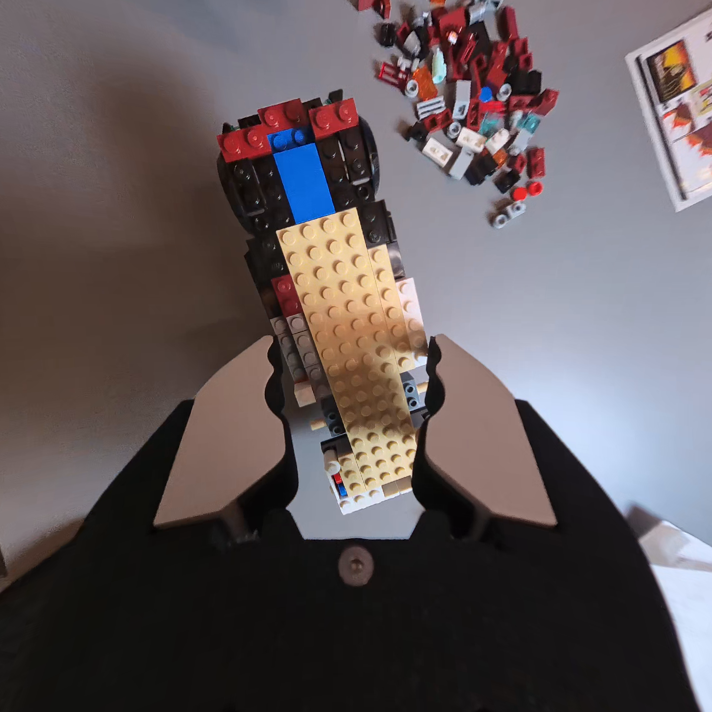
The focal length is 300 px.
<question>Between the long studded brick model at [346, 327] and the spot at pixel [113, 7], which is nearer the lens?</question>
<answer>That would be the long studded brick model at [346, 327].</answer>
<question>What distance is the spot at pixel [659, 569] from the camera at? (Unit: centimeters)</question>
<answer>19 cm, roughly.</answer>
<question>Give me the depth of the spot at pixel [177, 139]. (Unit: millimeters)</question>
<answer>Approximately 178 mm.</answer>
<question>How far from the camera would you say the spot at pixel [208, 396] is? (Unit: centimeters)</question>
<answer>It's 9 cm away.</answer>
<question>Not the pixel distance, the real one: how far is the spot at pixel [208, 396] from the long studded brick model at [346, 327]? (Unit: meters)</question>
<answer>roughly 0.06 m</answer>
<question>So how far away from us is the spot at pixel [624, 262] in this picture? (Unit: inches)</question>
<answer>About 8 in from the camera.</answer>
